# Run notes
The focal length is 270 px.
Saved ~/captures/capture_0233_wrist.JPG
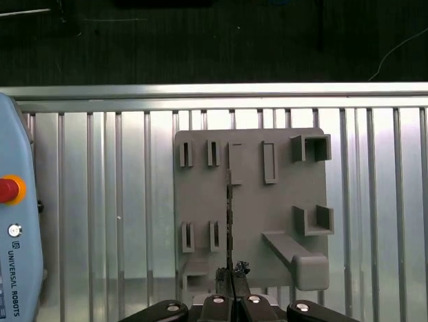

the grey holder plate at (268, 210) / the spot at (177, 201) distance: 12.6 cm
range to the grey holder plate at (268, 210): 37.3 cm
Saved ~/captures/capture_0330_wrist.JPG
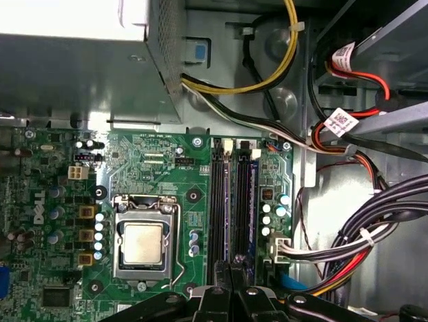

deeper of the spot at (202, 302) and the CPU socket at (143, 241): the CPU socket at (143, 241)
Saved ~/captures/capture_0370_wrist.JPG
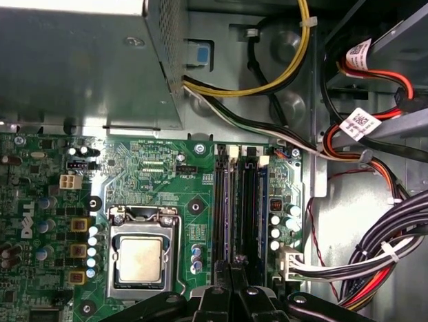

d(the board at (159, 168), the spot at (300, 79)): 13.5 cm
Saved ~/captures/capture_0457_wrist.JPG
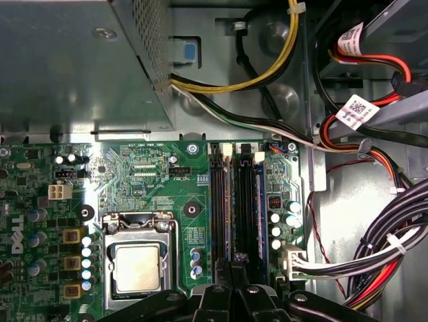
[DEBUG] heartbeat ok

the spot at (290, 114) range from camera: 21.5 cm
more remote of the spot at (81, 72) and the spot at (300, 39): the spot at (300, 39)
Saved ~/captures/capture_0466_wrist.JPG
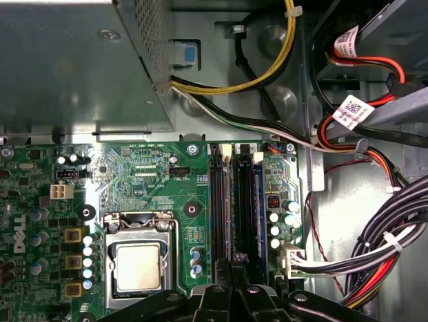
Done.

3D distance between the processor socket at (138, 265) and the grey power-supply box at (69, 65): 14.1 cm
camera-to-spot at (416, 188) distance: 15.0 cm
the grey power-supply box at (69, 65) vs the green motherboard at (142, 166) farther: the green motherboard
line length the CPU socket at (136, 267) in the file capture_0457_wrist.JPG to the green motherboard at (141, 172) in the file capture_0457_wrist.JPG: 6.6 cm
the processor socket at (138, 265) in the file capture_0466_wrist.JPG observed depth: 18.7 cm
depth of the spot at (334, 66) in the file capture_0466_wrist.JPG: 19.0 cm
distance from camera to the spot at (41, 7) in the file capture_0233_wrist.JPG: 108.5 cm
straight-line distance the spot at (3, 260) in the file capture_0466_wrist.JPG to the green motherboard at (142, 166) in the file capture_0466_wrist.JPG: 11.6 cm
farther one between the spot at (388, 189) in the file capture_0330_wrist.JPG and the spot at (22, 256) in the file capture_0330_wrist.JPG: the spot at (22, 256) in the file capture_0330_wrist.JPG
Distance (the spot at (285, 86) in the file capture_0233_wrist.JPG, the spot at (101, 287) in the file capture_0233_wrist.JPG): 37.8 cm
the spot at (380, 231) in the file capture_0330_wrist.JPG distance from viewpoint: 16.8 cm
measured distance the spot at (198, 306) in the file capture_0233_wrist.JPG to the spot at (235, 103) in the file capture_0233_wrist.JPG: 30.6 cm
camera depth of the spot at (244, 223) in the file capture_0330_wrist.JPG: 21.4 cm
